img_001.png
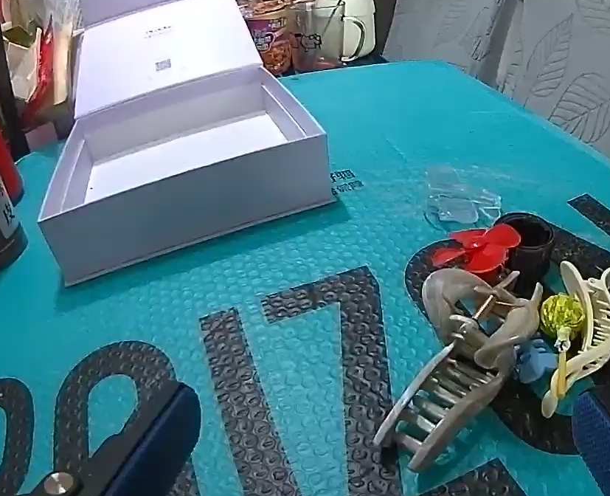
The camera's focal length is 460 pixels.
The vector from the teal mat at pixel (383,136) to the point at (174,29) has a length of 0.32m.
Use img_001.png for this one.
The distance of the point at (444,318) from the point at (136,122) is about 0.42m.
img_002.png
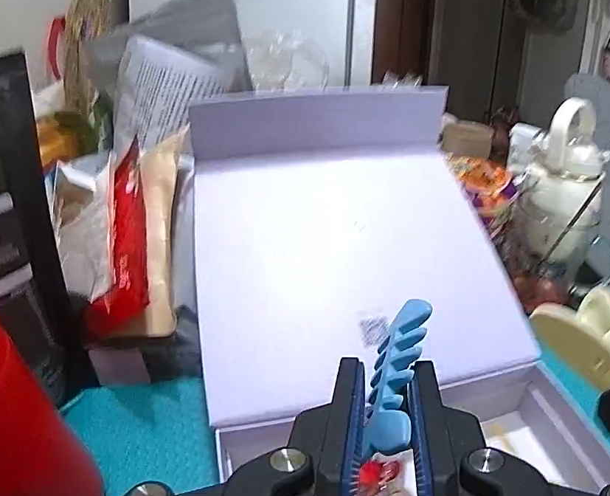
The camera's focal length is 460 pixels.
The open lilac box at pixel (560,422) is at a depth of 0.25m.
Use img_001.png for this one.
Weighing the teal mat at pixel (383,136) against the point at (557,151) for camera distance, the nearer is the point at (557,151).
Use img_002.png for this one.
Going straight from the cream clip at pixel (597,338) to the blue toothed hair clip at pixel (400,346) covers 0.06m.
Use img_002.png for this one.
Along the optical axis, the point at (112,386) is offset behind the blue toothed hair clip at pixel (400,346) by 0.21m.
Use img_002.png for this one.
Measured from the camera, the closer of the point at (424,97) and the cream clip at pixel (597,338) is the cream clip at pixel (597,338).
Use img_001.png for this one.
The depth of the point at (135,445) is 0.08m.
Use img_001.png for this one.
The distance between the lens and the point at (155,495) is 0.09m.
